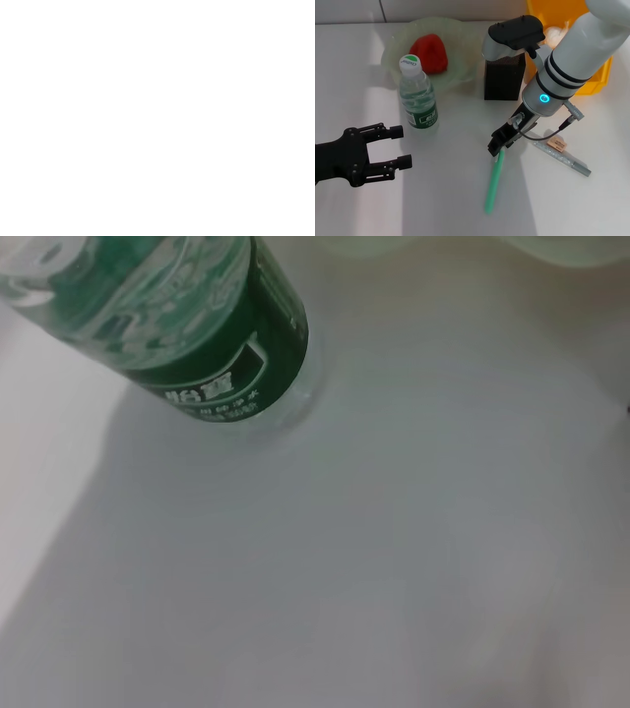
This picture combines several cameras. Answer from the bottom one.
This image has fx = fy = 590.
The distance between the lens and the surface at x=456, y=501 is 21.0 centimetres.
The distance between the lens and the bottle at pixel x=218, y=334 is 15.7 centimetres.
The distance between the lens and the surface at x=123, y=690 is 22.8 centimetres.
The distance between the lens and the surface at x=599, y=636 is 19.1 centimetres.
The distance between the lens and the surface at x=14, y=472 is 26.0 centimetres.
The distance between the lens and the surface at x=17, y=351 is 27.2 centimetres.
